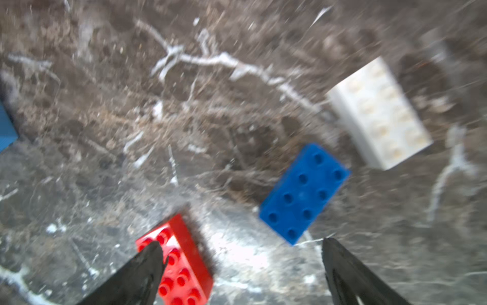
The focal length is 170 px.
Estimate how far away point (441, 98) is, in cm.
12.8
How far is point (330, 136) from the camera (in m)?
0.14
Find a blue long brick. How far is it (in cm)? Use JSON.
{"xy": [304, 194], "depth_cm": 11.8}
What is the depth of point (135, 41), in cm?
15.0
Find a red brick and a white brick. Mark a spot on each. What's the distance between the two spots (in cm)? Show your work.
Red brick: pixel (181, 264), depth ≈ 12.8 cm
White brick: pixel (379, 113), depth ≈ 11.3 cm
Difference in the image plane ≈ 17.1 cm
Depth difference = 12.8 - 11.3 = 1.5 cm
Distance = √(difference in the image plane² + depth difference²) = √(17.1² + 1.5²) = 17.2 cm
